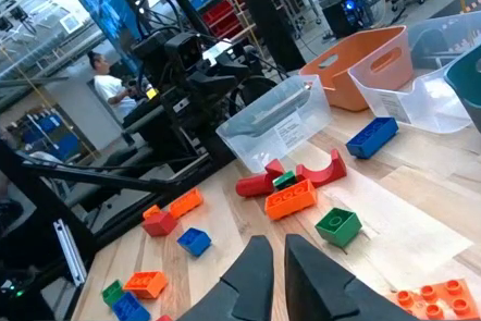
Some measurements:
[INFO] the green block at [338, 226] observed depth (meters): 0.351
[INFO] sideways offset of the small green brick at [111, 294] from fingertips (meters): 0.183 left
[INFO] tool tip to the red block at [324, 176] (meters): 0.360
[INFO] the small green brick at [111, 294] distance to camera (meters): 0.478
[INFO] the small orange block at [145, 283] depth along approach from the jaw tips (meters): 0.292
[INFO] the green block at [338, 226] left/right of gripper: right
[INFO] end effector lateral offset to the small orange block at [145, 283] (meters): 0.132 left
[INFO] gripper-frame vertical shift to the small orange block at [145, 283] (meters): 0.219 down
